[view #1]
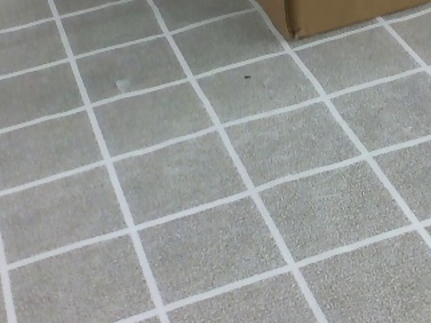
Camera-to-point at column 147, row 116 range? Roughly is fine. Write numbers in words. thirty-five centimetres
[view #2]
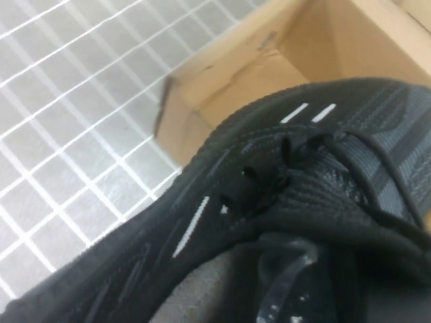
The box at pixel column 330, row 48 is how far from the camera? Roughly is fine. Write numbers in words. forty-seven centimetres
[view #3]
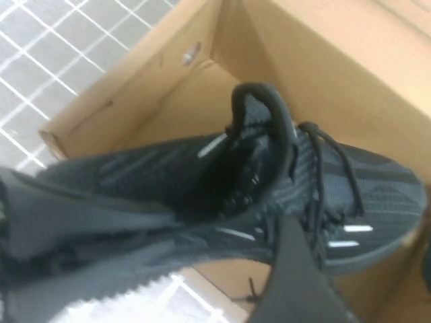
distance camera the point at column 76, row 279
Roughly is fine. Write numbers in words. fourteen centimetres
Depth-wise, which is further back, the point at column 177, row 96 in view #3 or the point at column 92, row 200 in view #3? the point at column 177, row 96 in view #3
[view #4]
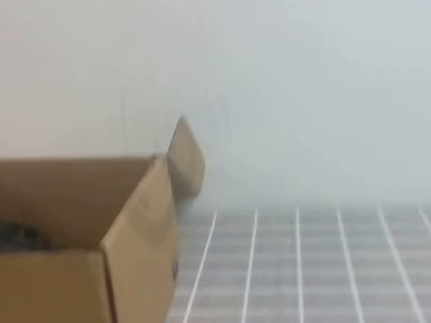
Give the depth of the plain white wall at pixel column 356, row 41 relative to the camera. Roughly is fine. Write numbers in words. seventy-three centimetres
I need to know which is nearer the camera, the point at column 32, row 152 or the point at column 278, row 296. the point at column 278, row 296
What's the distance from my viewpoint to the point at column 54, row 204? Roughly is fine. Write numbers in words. sixty-one centimetres
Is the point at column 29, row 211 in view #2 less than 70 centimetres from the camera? yes
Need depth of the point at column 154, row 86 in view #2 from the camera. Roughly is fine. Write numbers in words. forty-eight centimetres
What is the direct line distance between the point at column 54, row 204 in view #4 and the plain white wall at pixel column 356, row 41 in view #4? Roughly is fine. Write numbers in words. thirty-seven centimetres
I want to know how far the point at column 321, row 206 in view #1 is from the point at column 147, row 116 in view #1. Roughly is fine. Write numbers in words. nine centimetres
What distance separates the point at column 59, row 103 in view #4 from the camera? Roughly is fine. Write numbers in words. seventy-nine centimetres
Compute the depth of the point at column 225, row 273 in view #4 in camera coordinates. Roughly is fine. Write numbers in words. sixty-three centimetres
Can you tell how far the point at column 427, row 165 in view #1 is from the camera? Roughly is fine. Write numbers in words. thirty-two centimetres
